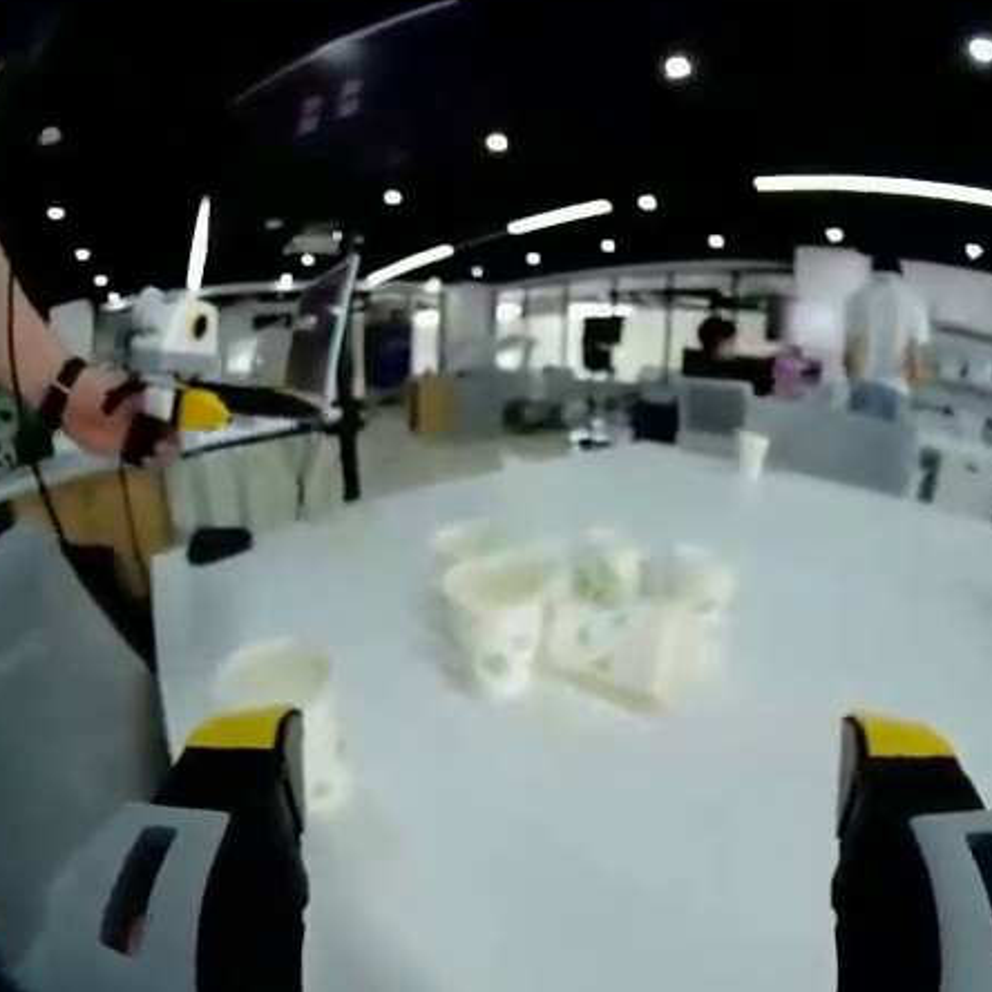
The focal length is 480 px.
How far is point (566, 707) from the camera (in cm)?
30.9
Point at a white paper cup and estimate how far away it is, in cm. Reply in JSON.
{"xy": [501, 593], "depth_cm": 32.6}
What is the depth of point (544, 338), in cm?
577.8
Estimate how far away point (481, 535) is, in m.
0.404
